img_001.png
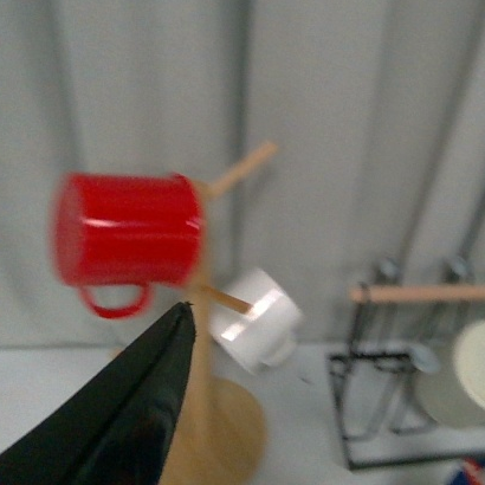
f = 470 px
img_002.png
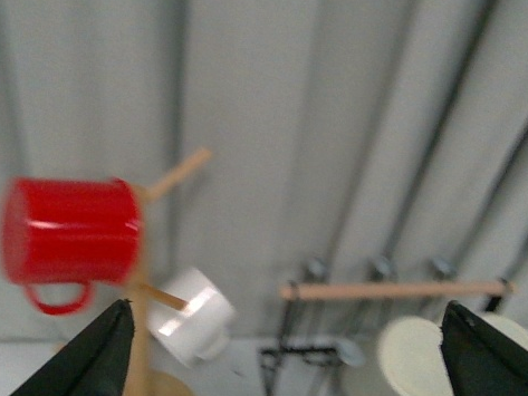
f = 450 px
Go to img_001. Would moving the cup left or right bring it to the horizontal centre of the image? right
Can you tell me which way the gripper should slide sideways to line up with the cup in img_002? left
